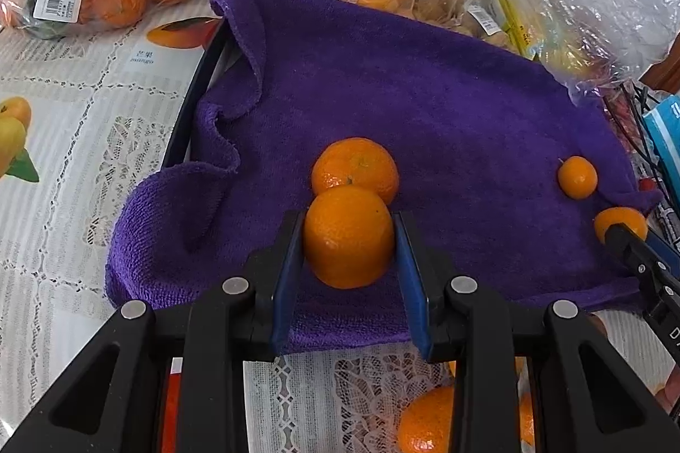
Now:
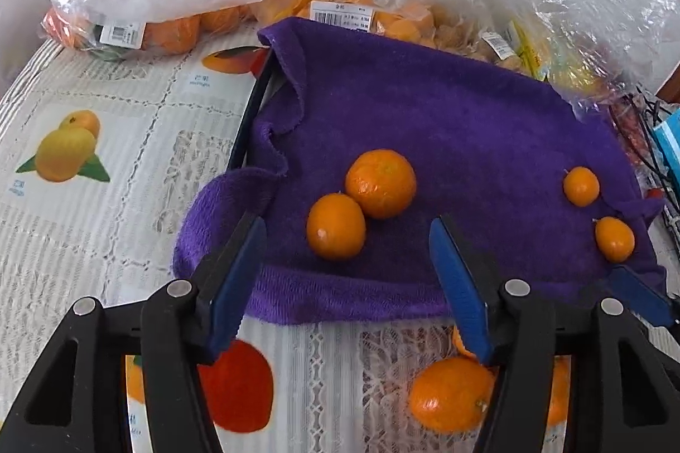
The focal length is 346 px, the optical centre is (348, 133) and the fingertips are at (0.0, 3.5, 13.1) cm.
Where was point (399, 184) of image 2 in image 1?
[378, 180]
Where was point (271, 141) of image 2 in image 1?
[218, 128]
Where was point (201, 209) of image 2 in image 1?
[131, 216]
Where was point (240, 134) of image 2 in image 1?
[179, 119]
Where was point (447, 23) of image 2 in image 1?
out of view
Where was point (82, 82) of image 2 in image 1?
[18, 65]
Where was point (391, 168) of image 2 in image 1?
[367, 161]
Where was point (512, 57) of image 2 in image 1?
[500, 33]
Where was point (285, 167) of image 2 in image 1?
[237, 161]
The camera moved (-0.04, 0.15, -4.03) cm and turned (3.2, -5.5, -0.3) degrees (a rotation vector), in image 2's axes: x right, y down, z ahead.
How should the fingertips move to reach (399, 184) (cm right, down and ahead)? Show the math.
Same point in image 1: (378, 180)
Lens distortion: small
With the camera's turn undone = (378, 180) rotated by (-3.2, 5.5, 0.3) degrees = (412, 201)
Parallax in y = 201 − 184 = 17 px
Pixels from centre = 201 − 133 = 68 px
Depth = (focal length × move down − pixels from centre × move ahead) / parallax = (346 × 0.15 − 68 × (-4.03)) / 17 = (51.9 − (-274.04)) / 17 = 325.94 / 17 = 19.2 cm
Right of the camera = (x − centre x) × depth / focal length = (399 − 348) × 19.2 / 346 = 2.8 cm
Down from the camera = (y − centre y) × depth / focal length = (184 − 133) × 19.2 / 346 = 2.8 cm
From the fingertips = (right, down, depth) − fingertips = (2.8, 2.8, 19.2) − (0.0, 3.5, 13.1) = (2.8, -0.7, 6.1) cm
Between the fingers? no
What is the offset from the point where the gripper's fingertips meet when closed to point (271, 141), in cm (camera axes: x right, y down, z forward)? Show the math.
Same point in image 1: (218, 128)
Lens distortion: too large to triangulate
Depth by eye ≈ 20.9 cm
Right of the camera = (x − centre x) × depth / focal length = (271 − 348) × 20.9 / 346 = -4.7 cm
Down from the camera = (y − centre y) × depth / focal length = (141 − 133) × 20.9 / 346 = 0.5 cm
From the fingertips = (right, down, depth) − fingertips = (-4.7, 0.5, 20.9) − (0.0, 3.5, 13.1) = (-4.7, -3.0, 7.8) cm
Between the fingers? no
